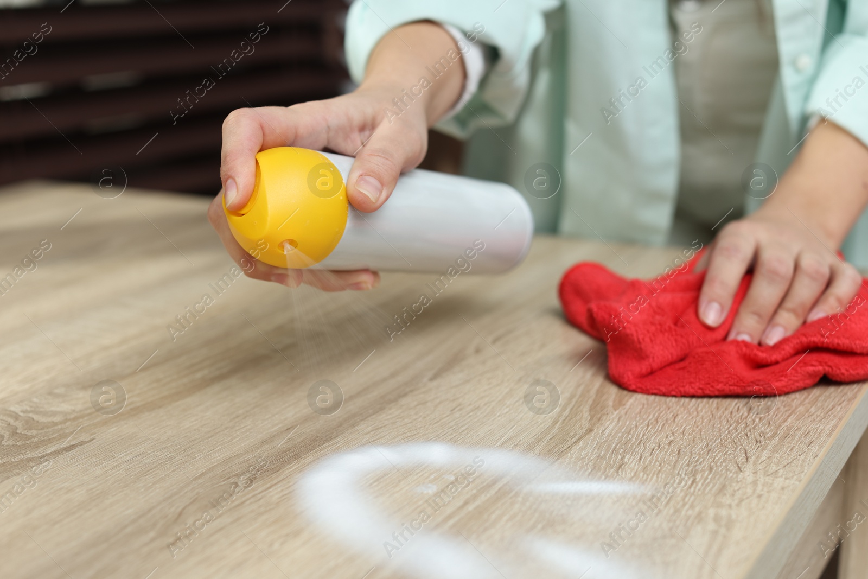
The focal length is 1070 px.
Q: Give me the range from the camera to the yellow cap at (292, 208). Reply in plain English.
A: The distance from the camera to the yellow cap at (292, 208) is 20.3 inches.
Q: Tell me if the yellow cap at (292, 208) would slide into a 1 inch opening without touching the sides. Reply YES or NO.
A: NO
